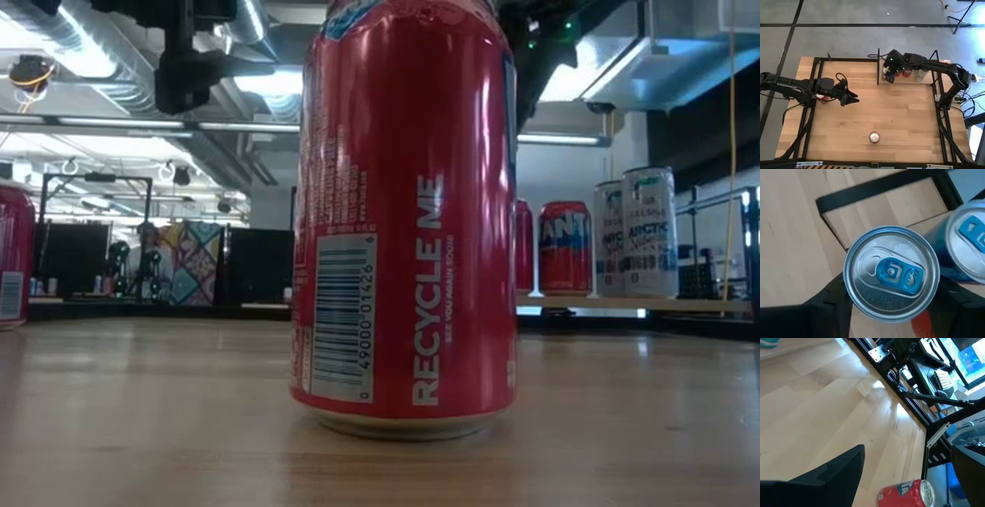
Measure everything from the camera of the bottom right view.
[request] Say whether the red can at (905, 493) is less than 100 millimetres from the pincer tips. Yes or no?
[reply] No.
